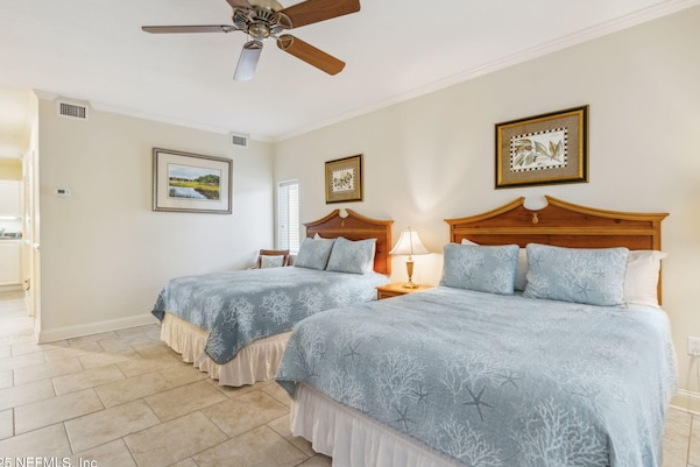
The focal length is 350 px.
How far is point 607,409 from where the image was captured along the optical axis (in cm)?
106

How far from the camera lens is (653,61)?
2498 mm

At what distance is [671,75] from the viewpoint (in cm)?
244

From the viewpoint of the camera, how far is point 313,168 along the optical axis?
5.08m

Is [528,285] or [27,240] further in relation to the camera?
[27,240]

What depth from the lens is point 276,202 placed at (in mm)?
5757

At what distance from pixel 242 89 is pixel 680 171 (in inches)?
148

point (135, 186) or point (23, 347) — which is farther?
point (135, 186)

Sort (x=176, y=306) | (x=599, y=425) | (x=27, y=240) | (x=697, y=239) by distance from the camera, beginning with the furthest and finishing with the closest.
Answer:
(x=27, y=240), (x=176, y=306), (x=697, y=239), (x=599, y=425)

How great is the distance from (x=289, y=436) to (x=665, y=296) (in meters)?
2.67

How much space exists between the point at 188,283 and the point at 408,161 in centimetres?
261

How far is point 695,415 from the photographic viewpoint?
7.65ft

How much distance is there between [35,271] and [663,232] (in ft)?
20.0

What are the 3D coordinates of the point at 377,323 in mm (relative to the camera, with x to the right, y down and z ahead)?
(142, 463, 1807)

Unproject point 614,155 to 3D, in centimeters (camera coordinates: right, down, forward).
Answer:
(194, -57, 264)

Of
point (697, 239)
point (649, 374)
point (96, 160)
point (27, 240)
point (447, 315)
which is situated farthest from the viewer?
point (27, 240)

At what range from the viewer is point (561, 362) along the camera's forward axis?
4.25 feet

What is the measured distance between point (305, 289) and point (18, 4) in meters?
2.82

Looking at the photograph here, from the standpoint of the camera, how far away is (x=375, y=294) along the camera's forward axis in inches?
146

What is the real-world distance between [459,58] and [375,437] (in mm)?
2997

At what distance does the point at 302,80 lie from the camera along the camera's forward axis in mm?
3505

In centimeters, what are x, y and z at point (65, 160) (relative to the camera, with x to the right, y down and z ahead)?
(-316, -81, 383)

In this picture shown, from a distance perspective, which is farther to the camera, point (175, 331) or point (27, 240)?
point (27, 240)
